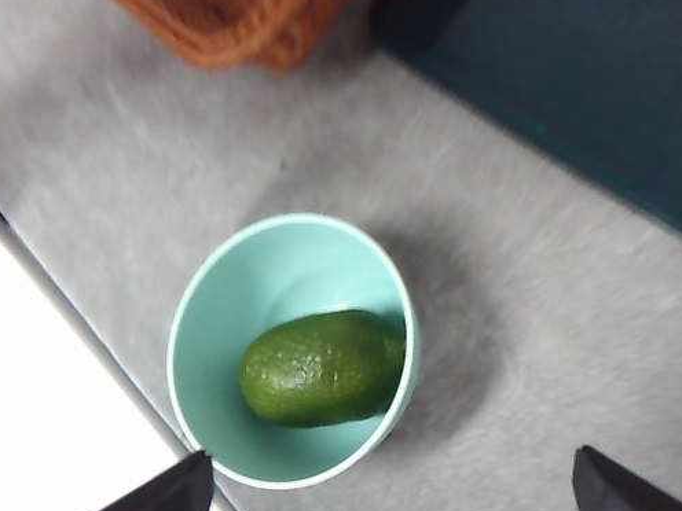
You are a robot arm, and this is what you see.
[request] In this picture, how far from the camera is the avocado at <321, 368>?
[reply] approximately 26.3 centimeters
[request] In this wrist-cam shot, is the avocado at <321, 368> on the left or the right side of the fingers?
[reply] left
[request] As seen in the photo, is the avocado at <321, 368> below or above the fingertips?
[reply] above
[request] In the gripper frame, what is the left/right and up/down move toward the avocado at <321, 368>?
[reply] left 3.1 centimeters; down 4.3 centimeters
